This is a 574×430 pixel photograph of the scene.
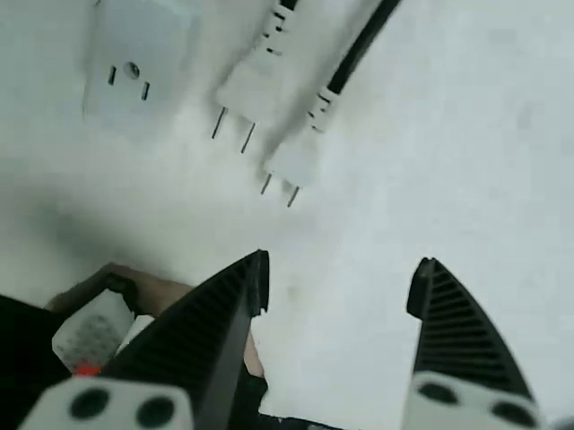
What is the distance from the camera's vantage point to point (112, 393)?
74 mm

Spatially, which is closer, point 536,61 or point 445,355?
point 445,355

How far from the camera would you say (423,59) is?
0.14 metres

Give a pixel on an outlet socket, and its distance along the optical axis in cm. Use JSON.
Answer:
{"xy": [134, 58], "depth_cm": 13.6}

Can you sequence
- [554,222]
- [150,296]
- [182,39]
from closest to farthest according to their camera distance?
[182,39]
[554,222]
[150,296]

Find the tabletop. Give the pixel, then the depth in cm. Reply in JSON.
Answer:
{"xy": [484, 135], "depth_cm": 15.6}

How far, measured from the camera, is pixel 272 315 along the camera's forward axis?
22.2 centimetres

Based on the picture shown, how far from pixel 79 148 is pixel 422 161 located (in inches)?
5.82

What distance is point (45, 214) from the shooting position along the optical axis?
0.20m

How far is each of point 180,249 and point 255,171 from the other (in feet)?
0.20

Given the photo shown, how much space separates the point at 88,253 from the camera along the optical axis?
8.36 inches

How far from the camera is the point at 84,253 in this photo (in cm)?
21.3

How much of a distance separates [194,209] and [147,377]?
0.11m

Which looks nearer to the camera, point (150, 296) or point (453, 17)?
point (453, 17)

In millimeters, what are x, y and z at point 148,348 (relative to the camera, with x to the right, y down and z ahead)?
(-33, 30, 90)

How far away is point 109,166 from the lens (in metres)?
0.18

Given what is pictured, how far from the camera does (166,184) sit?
0.18 metres

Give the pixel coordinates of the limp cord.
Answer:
(360, 45)

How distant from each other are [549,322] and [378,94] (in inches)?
5.69

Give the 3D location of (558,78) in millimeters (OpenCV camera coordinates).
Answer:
(93, -49, 143)
